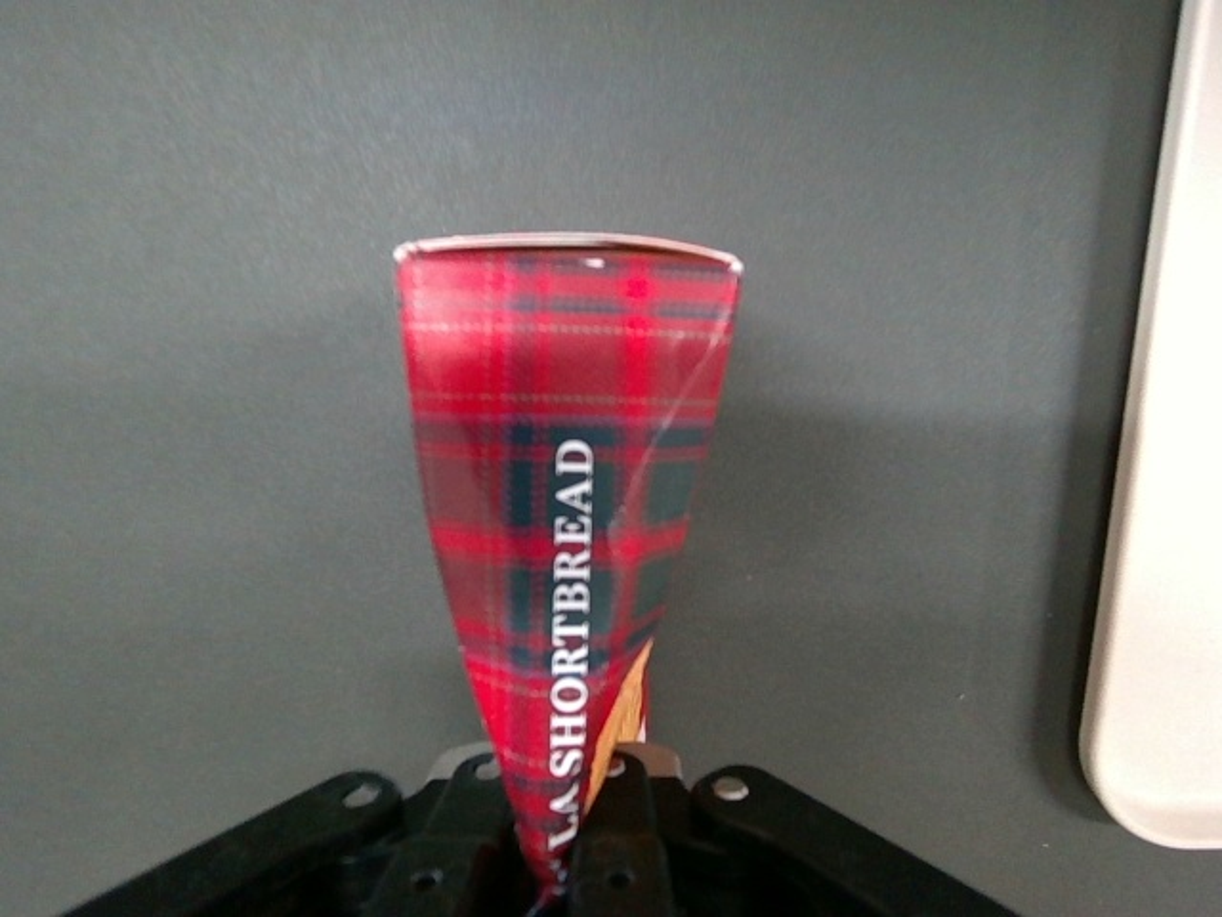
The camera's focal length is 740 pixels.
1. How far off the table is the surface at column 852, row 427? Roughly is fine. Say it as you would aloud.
zero millimetres
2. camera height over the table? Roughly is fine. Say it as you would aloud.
one hundred ninety-eight millimetres
